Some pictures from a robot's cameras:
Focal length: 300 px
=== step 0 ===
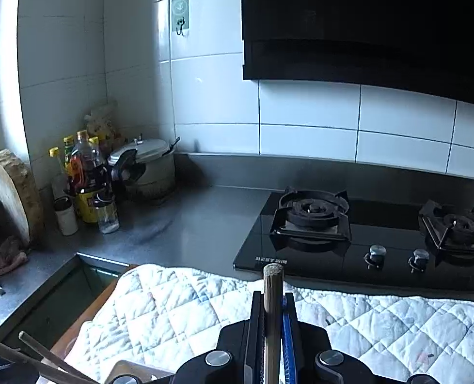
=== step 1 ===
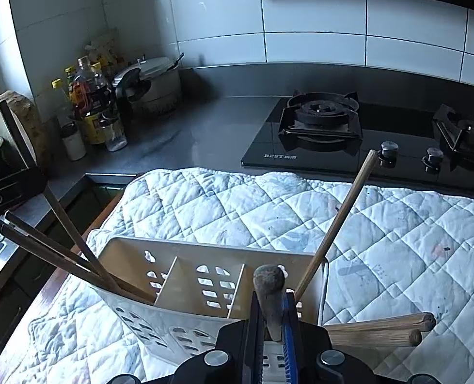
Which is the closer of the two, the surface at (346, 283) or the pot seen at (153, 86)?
The surface at (346, 283).
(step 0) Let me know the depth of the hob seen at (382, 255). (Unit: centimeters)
59.9 cm.
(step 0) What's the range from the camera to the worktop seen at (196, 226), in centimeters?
82.9 cm.
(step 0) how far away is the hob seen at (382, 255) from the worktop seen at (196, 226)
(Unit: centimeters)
49.4 cm.
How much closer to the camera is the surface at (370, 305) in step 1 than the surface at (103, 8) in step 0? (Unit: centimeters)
68.5 cm.
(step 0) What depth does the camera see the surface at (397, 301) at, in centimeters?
45.9 cm.
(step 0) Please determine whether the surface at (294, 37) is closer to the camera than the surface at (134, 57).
Yes.
